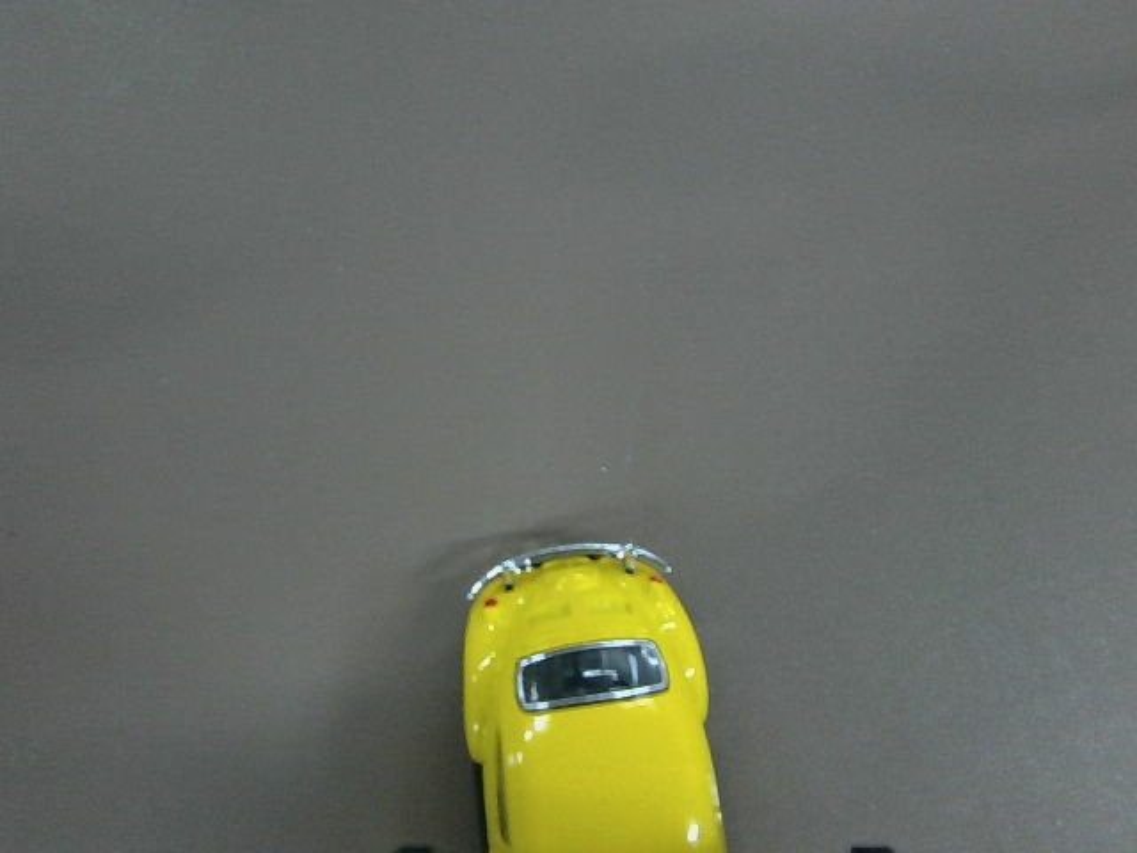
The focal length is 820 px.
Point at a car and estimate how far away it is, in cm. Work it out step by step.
Pixel: (581, 661)
Edges: (465, 718), (708, 690)
Apparent size = √((708 − 465)² + (718 − 690)²) = 245 px
Actual size ≈ 4.5 cm
Depth = focal length × actual size ÷ apparent size = 820 × 4.5 ÷ 245 = 15.1 cm
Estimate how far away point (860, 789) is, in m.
0.175
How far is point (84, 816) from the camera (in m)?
0.164
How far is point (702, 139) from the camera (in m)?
0.205
